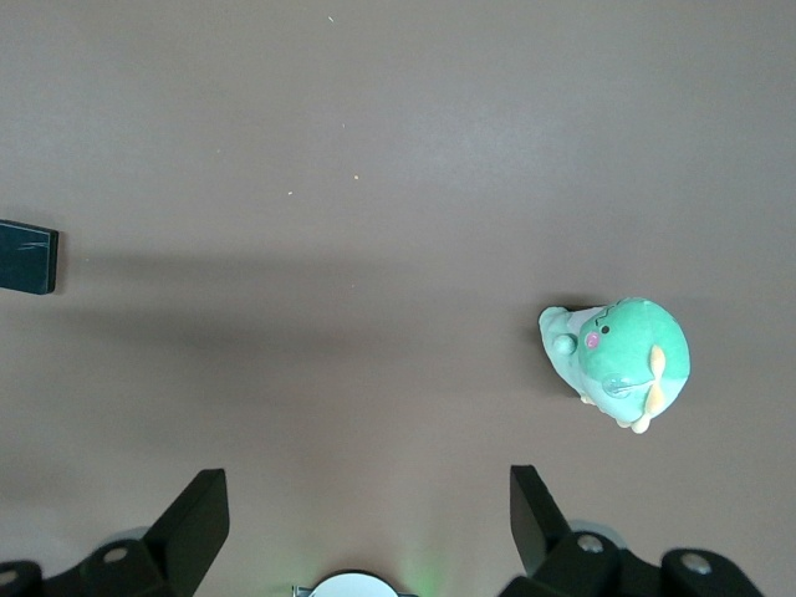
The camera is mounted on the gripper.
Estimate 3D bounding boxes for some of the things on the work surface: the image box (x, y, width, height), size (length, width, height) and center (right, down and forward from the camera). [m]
- green plush toy: [540, 297, 150, 136], [0.118, 0.092, 0.184], [0.226, 0.047, 0.530] m

